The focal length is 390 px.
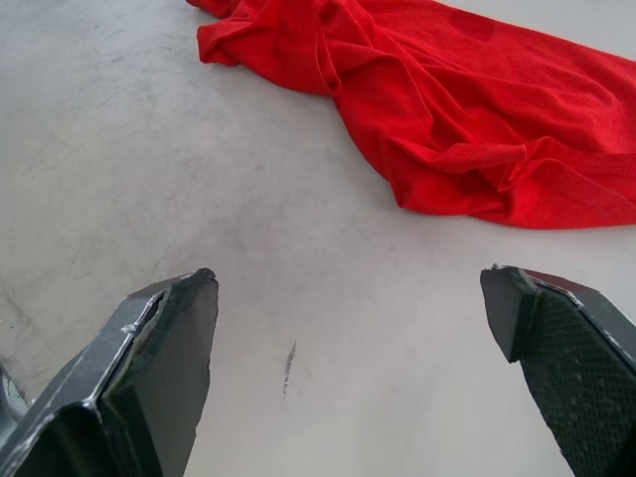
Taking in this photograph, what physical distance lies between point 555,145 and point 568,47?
0.120 meters

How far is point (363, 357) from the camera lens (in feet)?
0.679

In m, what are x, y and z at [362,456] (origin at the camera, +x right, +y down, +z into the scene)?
(0.021, 0.105, 0.184)

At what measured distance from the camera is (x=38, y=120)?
0.963ft

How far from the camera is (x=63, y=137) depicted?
28.5 centimetres

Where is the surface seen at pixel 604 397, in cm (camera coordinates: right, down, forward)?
(4.7, 2.6, 6.3)

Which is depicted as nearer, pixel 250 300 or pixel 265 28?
pixel 250 300

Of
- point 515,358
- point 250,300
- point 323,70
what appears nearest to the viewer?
point 515,358

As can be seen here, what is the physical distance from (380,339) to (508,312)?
129 mm

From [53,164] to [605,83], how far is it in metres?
0.429

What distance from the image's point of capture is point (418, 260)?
23.4 cm

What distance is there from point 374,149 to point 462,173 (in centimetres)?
6.0

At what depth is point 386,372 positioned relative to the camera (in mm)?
203

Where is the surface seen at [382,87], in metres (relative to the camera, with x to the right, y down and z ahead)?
(0.047, -0.108, 0.282)

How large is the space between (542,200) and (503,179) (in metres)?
0.032

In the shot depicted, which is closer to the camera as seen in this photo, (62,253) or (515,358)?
(515,358)

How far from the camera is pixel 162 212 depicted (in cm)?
25.3

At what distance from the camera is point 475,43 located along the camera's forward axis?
332mm

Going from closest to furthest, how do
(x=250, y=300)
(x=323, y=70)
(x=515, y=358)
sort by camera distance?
(x=515, y=358)
(x=250, y=300)
(x=323, y=70)

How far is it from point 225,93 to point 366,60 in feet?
0.367

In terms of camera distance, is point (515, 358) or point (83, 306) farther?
point (83, 306)

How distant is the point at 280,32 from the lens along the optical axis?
0.308 meters

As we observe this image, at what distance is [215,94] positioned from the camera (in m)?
0.303
